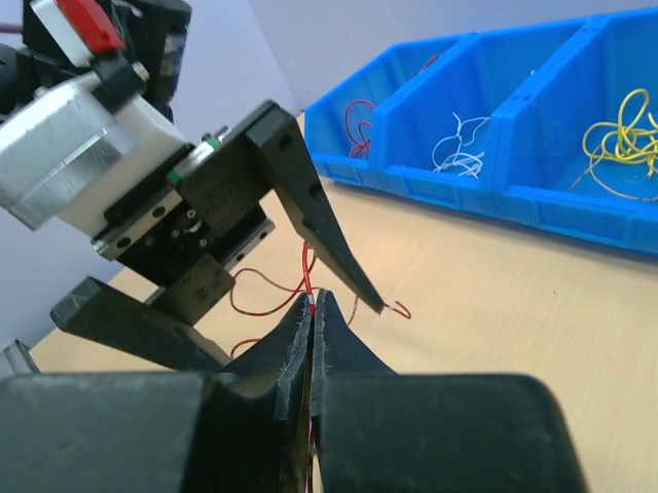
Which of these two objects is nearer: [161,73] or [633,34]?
[161,73]

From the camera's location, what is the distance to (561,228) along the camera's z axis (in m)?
0.34

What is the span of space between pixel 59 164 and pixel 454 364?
294 millimetres

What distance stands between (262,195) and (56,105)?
0.11m

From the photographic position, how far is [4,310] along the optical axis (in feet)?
2.10

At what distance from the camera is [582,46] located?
0.39m

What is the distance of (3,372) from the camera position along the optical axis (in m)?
0.59

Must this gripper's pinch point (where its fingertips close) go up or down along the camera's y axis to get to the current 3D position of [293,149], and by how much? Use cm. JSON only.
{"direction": "up", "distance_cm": 6.6}

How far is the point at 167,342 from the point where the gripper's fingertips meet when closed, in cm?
8.5

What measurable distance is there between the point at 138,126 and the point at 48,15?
4.2cm

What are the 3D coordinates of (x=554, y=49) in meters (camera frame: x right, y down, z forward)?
(0.260, -0.232, 0.466)

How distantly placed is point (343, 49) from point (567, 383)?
73.0 cm

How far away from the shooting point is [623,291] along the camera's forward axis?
12.21 inches

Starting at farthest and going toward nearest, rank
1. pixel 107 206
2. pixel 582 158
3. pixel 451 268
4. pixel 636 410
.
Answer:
pixel 582 158
pixel 451 268
pixel 636 410
pixel 107 206

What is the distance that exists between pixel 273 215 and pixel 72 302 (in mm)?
464

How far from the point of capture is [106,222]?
17.4 centimetres

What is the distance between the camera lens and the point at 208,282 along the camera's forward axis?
9.11 inches

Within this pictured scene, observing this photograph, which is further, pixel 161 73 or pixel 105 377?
pixel 161 73

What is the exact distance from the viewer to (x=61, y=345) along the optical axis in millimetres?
583

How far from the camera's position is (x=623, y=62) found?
424 mm

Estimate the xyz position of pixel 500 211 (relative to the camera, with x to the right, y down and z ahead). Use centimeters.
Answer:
(16.0, -3.6, 38.3)

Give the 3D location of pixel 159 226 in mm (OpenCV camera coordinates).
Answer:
(-83, -11, 197)

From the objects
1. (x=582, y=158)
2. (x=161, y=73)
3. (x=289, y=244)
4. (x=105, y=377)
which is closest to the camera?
(x=105, y=377)

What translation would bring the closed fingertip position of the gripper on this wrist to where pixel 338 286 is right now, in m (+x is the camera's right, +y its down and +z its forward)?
(0.013, 0.021, 0.295)

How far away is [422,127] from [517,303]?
0.832ft

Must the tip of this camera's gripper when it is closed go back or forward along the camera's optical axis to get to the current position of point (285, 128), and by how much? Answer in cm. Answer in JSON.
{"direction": "forward", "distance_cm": 3.2}

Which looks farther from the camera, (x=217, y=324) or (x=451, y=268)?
(x=217, y=324)
